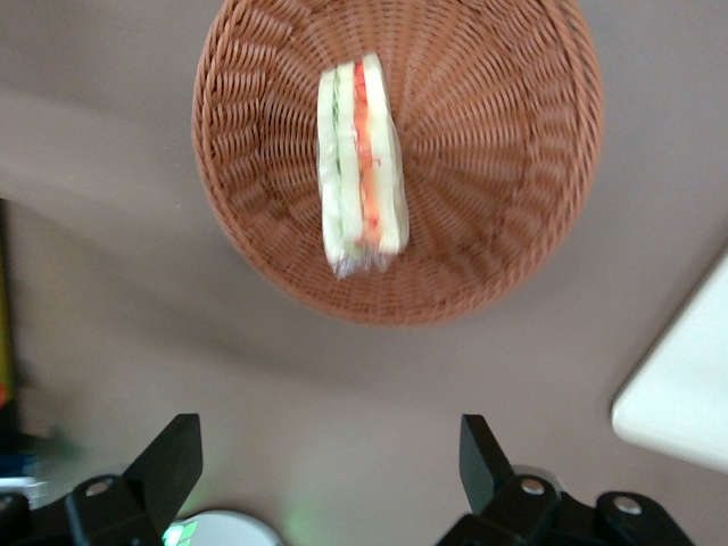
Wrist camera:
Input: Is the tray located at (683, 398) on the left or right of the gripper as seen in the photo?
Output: Right!
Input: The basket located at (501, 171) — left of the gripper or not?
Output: Nope.
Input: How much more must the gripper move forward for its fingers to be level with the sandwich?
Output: The sandwich: 14.4cm.
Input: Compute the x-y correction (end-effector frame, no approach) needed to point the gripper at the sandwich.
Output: 1.0cm to the right and 10.8cm up, roughly.
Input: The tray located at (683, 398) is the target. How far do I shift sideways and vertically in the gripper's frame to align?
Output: Move 33.8cm to the right and 11.7cm down.
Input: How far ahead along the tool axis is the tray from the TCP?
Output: 26.9cm or so.
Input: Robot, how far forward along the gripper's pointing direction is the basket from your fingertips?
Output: Looks like 21.3cm.
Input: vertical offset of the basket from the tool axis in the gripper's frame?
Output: Moving 10.6cm up aligns it.
